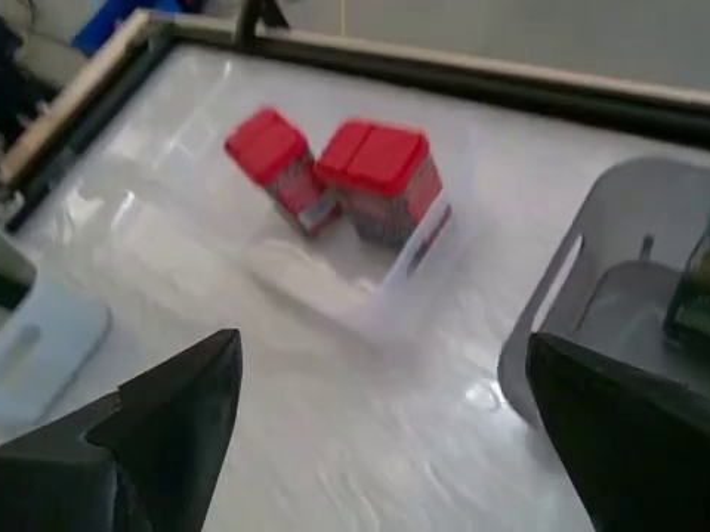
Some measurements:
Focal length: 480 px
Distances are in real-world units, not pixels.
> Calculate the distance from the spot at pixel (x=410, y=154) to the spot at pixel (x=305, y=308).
~5.8 in.
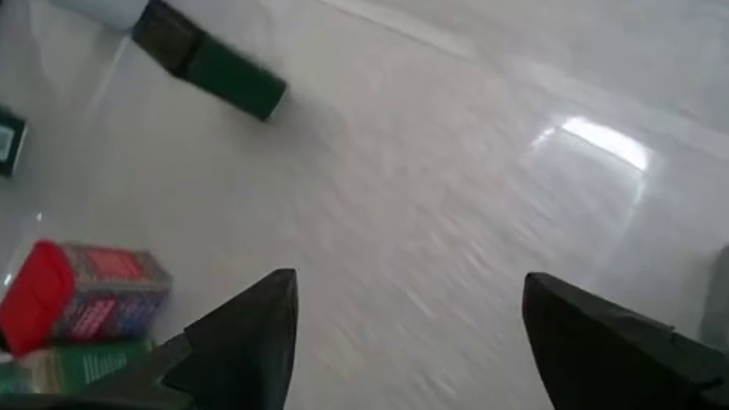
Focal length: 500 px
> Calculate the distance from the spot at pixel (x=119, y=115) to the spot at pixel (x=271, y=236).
~8.1 in.
